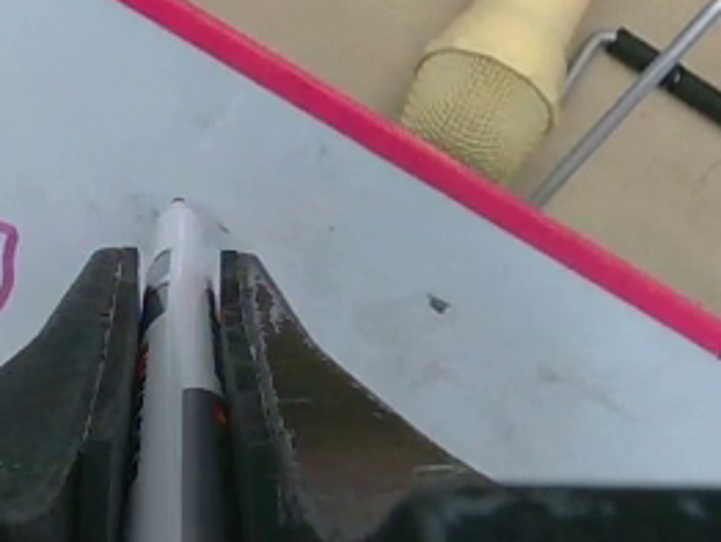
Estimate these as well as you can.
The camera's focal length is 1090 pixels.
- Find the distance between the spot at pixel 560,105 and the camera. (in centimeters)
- It's roughly 39.7 cm from the lens.
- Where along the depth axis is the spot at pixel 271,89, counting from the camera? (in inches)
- Estimated at 7.5 in.
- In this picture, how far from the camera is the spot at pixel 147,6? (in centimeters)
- The spot at pixel 147,6 sits about 18.5 cm away.
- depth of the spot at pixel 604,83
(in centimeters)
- It's about 40.4 cm away.
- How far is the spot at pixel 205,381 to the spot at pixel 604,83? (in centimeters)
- About 31.5 cm.
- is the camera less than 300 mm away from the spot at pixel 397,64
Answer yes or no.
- No.
